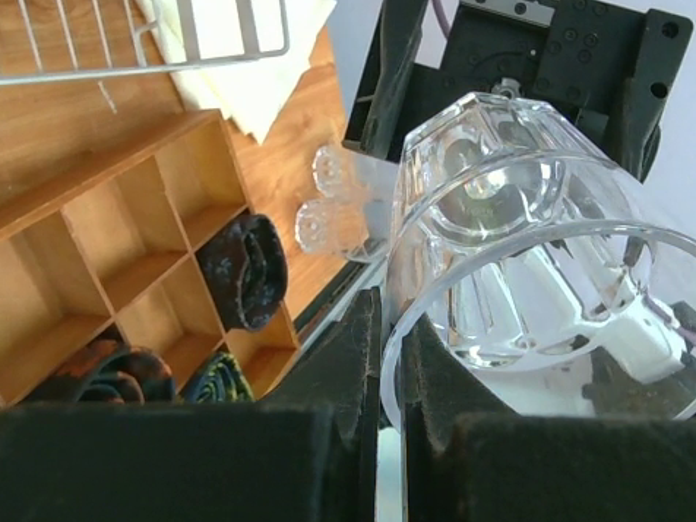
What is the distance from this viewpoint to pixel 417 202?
147mm

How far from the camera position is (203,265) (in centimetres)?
46.9

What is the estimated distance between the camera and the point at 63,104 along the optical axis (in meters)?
0.409

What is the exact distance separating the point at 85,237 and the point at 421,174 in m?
0.338

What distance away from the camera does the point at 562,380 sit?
161mm

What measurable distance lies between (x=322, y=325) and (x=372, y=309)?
625 mm

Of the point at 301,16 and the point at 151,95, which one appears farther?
the point at 301,16

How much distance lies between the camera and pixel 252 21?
0.419 metres

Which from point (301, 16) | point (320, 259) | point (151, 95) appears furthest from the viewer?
point (320, 259)

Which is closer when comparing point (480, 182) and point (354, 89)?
point (480, 182)

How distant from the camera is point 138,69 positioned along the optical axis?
39.9 centimetres

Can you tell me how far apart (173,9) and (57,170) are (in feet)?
0.561

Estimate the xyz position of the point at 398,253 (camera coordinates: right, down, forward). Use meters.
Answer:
(0.012, -0.002, 0.138)

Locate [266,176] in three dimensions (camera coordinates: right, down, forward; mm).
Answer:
(-87, -92, 625)

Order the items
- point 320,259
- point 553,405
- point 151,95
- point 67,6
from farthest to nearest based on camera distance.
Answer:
point 320,259
point 151,95
point 67,6
point 553,405

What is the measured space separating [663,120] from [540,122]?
60.6 centimetres

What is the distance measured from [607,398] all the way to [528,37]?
0.639 feet

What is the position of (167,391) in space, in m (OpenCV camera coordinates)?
(-0.124, 0.090, 0.411)

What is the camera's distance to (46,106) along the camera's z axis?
39.8 cm

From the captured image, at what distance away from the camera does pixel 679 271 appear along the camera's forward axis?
14.0 cm

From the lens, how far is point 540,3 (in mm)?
268

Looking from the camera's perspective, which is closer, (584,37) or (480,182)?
(480,182)

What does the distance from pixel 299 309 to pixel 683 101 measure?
52.2cm
